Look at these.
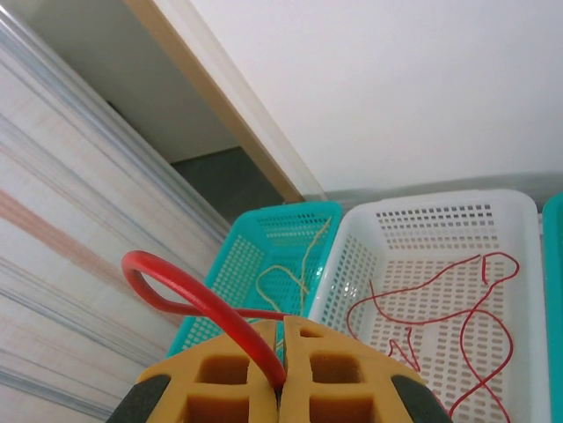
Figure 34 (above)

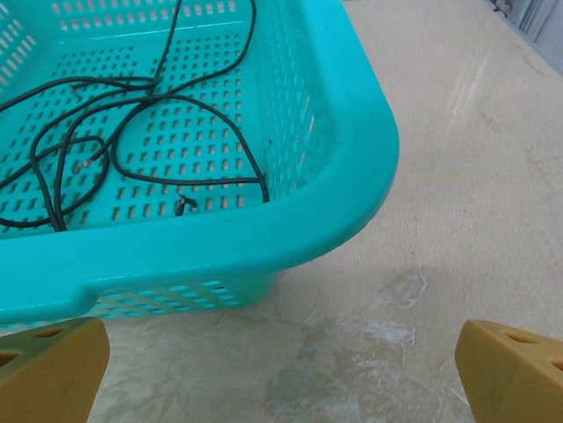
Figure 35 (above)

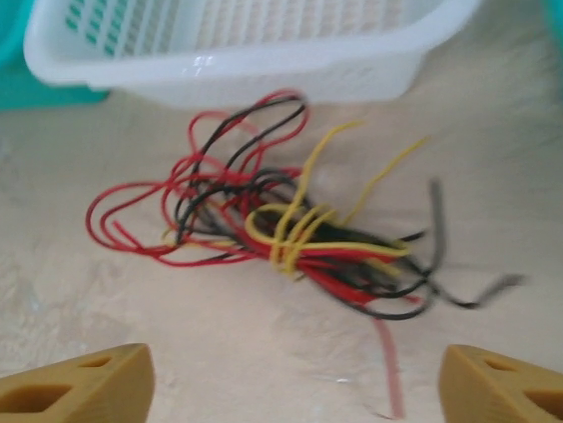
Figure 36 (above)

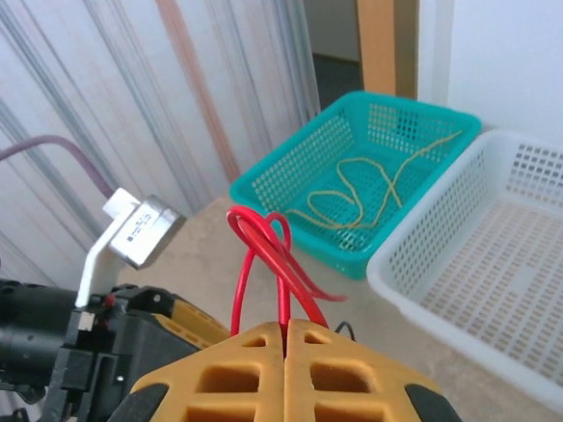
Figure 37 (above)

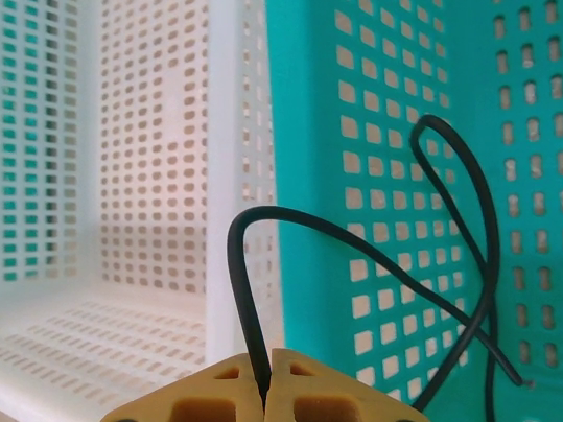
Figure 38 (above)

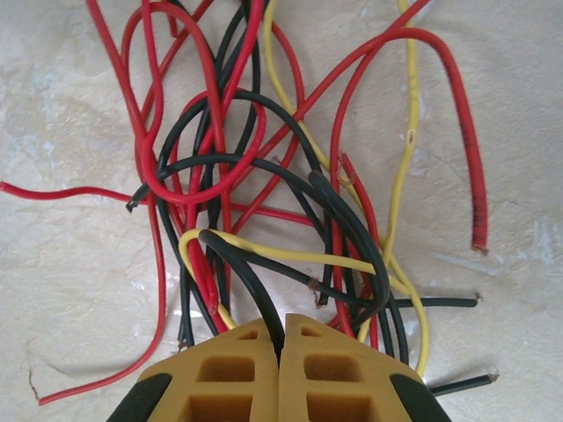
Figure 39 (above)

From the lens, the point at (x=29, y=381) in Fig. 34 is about 60.8 centimeters away.
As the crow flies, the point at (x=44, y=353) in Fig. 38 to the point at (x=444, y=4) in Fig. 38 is 27.9 centimeters.
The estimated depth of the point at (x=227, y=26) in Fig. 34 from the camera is 54.1 centimeters.
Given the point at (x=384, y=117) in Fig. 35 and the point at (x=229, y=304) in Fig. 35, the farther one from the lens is the point at (x=229, y=304) in Fig. 35.
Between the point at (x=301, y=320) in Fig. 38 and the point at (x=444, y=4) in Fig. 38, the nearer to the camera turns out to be the point at (x=301, y=320) in Fig. 38.
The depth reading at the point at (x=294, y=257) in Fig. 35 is 6.2 centimeters.
